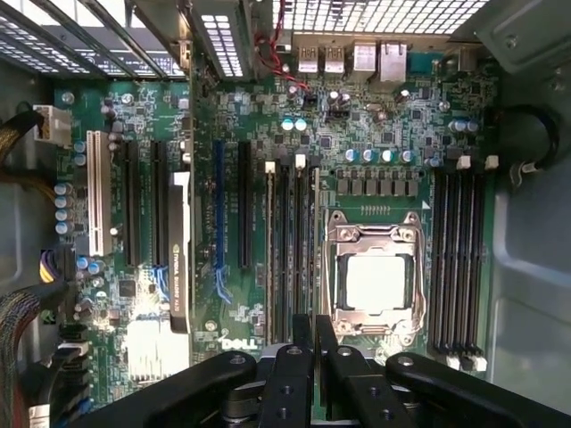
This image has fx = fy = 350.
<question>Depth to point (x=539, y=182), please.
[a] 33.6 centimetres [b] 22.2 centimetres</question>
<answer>b</answer>
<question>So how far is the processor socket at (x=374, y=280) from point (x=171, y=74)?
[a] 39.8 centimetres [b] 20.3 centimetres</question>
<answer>b</answer>
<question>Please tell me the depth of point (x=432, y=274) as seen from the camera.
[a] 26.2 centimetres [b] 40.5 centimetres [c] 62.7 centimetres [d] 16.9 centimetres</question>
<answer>a</answer>
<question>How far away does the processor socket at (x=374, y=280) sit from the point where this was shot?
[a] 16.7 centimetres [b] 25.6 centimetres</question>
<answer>b</answer>
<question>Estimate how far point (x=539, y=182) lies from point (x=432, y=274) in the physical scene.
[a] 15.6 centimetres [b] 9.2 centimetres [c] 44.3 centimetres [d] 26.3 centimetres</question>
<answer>b</answer>
